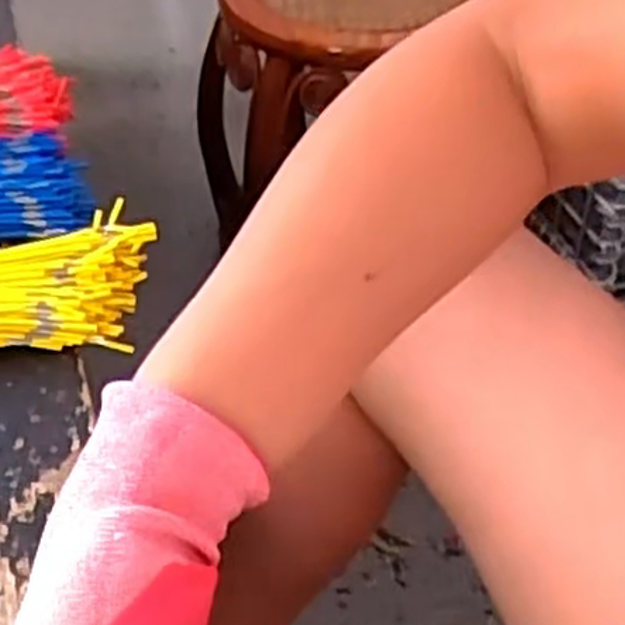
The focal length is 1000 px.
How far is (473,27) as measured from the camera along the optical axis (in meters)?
0.348

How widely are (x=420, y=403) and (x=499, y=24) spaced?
0.677 ft

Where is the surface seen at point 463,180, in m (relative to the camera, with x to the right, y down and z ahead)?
(0.048, -0.043, 0.337)

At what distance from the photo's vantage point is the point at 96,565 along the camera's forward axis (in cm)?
23.9

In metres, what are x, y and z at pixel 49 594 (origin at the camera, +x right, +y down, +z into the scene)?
(-0.064, 0.069, 0.239)

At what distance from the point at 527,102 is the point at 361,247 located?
0.073m

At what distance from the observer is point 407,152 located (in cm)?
33.5

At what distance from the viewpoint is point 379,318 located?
1.050ft

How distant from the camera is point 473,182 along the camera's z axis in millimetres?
338

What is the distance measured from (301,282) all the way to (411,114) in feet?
0.239

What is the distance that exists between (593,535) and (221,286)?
262 mm

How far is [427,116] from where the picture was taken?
1.114 ft

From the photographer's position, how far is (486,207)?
1.134 ft

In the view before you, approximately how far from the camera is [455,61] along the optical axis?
34.5 cm

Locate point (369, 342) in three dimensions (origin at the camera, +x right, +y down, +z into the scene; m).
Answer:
(0.017, 0.009, 0.319)

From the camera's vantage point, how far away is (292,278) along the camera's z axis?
0.313 meters

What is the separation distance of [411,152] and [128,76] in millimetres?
1427

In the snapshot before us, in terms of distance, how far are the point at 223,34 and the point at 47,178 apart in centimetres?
67.8
